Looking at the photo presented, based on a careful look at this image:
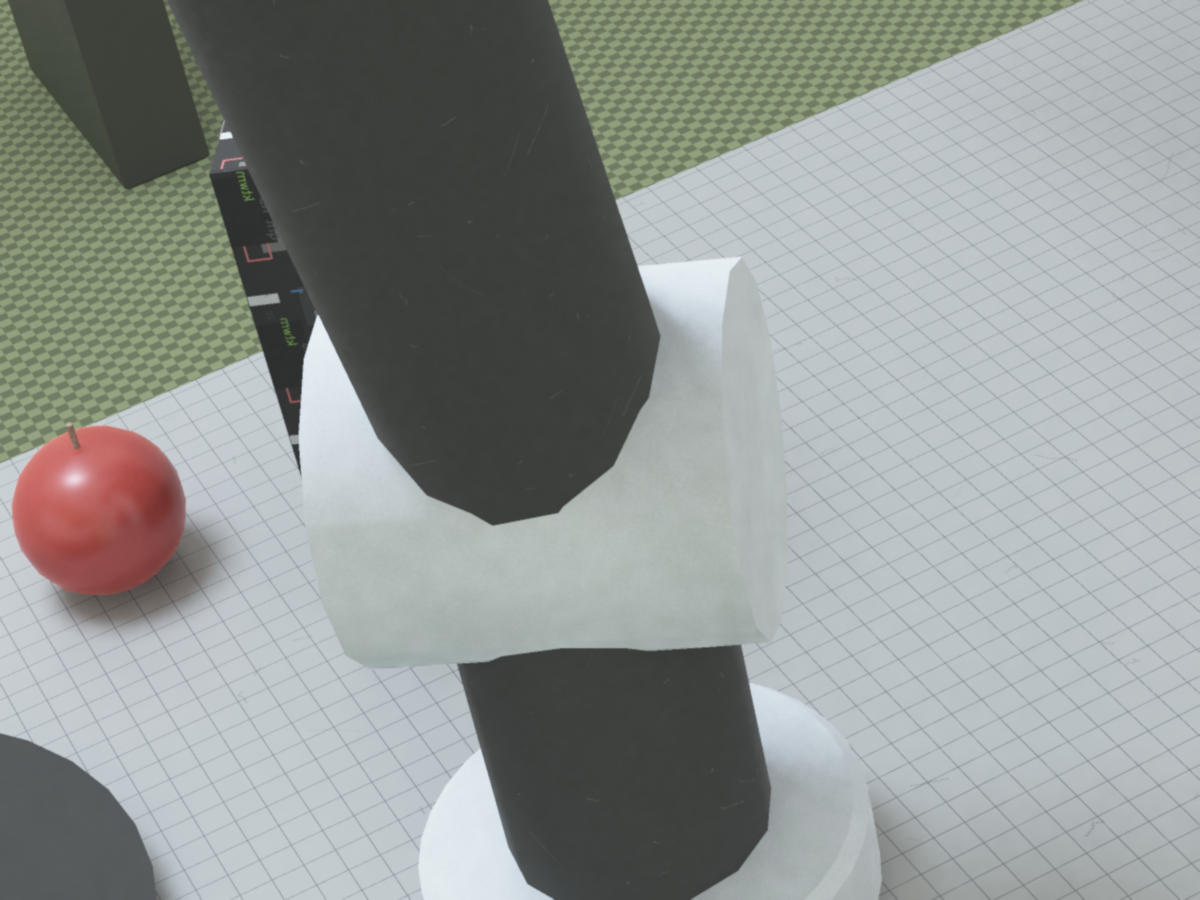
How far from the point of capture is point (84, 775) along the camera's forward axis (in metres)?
1.039

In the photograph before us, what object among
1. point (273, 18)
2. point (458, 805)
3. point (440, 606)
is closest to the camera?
point (273, 18)

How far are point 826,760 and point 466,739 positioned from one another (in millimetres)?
143

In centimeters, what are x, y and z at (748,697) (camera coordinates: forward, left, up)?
(92.0, -4.2, -7.1)

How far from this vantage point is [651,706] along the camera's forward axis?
0.875 m

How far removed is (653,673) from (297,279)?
219 mm

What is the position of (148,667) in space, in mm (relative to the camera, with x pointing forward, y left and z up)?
(1105, 155, -75)

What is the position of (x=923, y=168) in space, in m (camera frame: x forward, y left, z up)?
(1.265, -0.127, 0.111)

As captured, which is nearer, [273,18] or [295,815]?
[273,18]

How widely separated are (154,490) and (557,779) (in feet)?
0.912

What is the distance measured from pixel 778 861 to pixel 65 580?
0.316 m

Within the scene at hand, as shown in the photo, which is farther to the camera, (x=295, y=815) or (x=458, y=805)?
(x=295, y=815)

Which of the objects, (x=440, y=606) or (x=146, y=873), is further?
(x=146, y=873)

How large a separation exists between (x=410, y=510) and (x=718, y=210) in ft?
1.527

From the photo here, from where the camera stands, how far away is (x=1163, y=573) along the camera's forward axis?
1.046 meters

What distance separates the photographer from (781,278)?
4.011 feet

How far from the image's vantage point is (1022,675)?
1019 mm

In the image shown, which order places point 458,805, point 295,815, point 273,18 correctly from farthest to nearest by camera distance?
1. point 295,815
2. point 458,805
3. point 273,18

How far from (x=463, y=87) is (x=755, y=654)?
393mm

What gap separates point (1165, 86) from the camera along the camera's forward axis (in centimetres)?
128.0

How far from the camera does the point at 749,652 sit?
1.053 metres

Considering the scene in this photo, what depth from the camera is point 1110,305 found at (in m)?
1.169

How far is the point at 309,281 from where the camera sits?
0.766 metres
